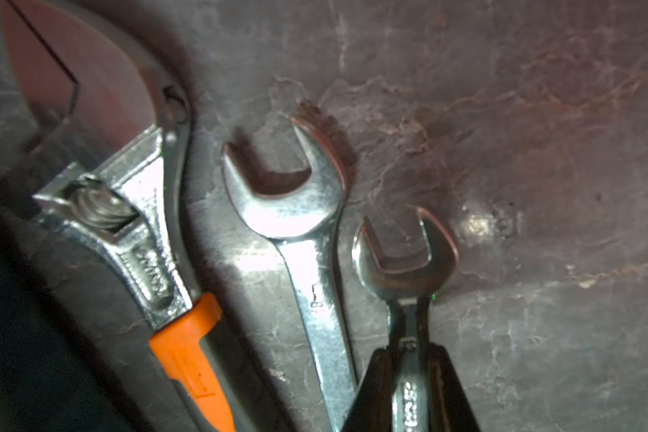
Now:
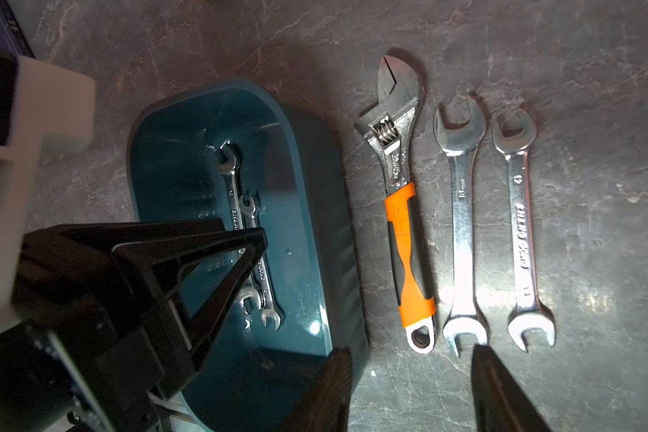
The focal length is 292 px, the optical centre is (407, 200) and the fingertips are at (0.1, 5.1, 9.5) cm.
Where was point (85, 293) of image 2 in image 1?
out of view
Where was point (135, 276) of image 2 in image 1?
out of view
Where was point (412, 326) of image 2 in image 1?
out of view
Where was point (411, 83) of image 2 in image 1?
[125, 90]
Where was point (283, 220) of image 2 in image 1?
out of view
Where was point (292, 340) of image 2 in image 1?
out of view
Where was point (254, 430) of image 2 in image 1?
out of view
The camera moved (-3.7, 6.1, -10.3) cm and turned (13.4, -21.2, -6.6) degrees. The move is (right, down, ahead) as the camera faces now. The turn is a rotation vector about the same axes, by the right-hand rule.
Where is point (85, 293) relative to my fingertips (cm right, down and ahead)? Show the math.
In image 1: out of view, so can't triangulate
Depth ≈ 11.2 cm
Right of the camera ≈ -12.4 cm
Down from the camera ≈ 3.3 cm
Offset = (right, down, depth) - fingertips = (-12.4, 3.3, 11.2) - (0.1, 5.1, 9.5) = (-12.5, -1.8, 1.7) cm
Is that point where the fingertips would close? no
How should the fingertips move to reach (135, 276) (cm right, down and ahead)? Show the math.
In image 1: out of view, so can't triangulate
Depth ≈ 12.7 cm
Right of the camera ≈ -11.9 cm
Down from the camera ≈ 3.1 cm
Offset = (right, down, depth) - fingertips = (-11.9, 3.1, 12.7) - (0.1, 5.1, 9.5) = (-12.0, -2.0, 3.2) cm
Is that point where the fingertips would close? no
